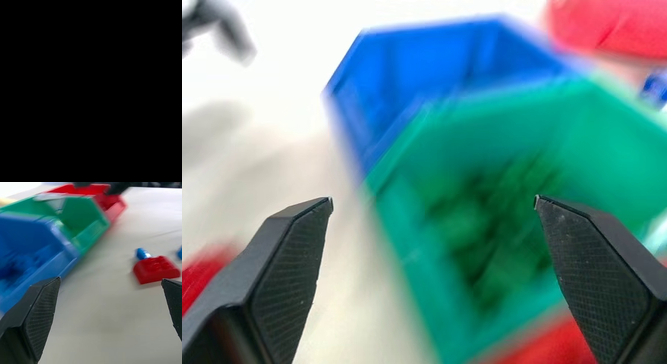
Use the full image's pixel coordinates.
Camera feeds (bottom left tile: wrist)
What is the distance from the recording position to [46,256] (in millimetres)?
211

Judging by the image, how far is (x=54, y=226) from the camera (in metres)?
0.198

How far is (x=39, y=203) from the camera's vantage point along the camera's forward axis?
13.33 inches

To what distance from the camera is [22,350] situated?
60 mm

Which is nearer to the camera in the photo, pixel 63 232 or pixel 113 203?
pixel 63 232

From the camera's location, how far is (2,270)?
0.816 feet

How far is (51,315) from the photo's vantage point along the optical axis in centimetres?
8.3

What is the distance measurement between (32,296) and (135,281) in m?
0.178

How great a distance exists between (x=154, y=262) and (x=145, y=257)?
26mm

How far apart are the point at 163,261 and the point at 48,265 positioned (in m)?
0.165

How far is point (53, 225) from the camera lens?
198mm

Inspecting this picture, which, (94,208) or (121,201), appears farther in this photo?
(121,201)

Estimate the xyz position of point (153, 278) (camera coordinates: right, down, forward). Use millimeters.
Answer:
(89, 8, 208)

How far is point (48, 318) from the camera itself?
0.254 ft

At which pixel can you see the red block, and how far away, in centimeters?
(156, 269), 20.4 centimeters

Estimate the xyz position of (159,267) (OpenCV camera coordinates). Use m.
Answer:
(0.098, -0.008, 0.207)

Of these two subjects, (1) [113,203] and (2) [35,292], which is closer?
(2) [35,292]

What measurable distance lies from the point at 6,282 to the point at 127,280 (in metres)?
0.184
